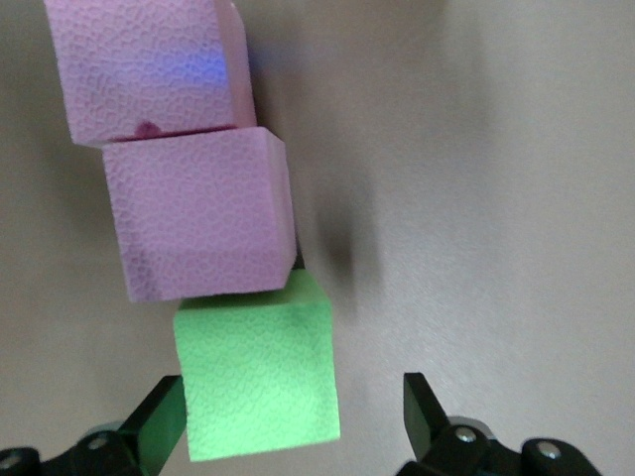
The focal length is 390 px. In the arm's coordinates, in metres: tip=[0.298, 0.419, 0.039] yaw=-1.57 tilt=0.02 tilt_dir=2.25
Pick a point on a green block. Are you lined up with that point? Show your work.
Green block: pixel (258, 382)
Spot straight below the gripper: (294, 379)
Offset right in the picture ≈ -0.013 m
Offset up in the picture ≈ 0.007 m
Picture right, in the arm's axes = (cos(yaw), sin(yaw)) = (cos(-1.57), sin(-1.57)) = (0.001, -1.000)
Picture up, in the arm's axes = (-sin(yaw), cos(yaw)) = (1.000, 0.001)
Move = offset right × picture right + offset up × picture up = -0.013 × (0.001, -1.000) + 0.007 × (1.000, 0.001) = (0.007, 0.013) m
New position = tip + move = (0.298, 0.419) + (0.007, 0.013) = (0.305, 0.432) m
Distance to move = √(0.007² + 0.013²) = 0.015 m
Lined up (within 0.02 m)? 0.015 < 0.02, so yes
